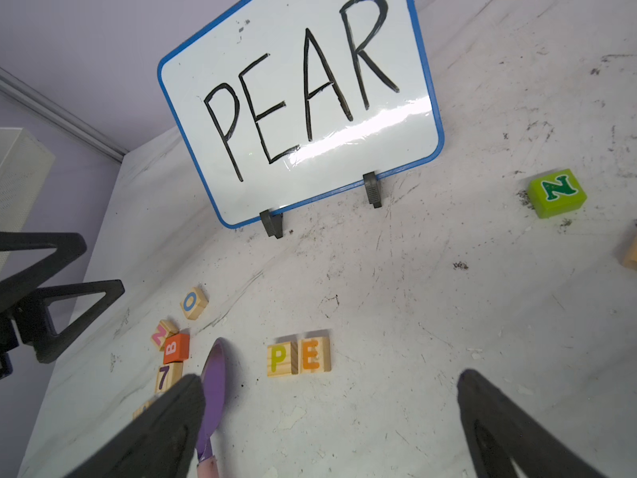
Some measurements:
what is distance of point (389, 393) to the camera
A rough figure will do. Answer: 24 cm
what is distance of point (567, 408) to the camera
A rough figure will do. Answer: 18 cm
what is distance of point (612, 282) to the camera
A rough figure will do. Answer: 19 cm
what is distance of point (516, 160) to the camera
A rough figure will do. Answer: 26 cm
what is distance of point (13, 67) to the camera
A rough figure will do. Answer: 54 cm
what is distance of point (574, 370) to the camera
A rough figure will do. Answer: 19 cm
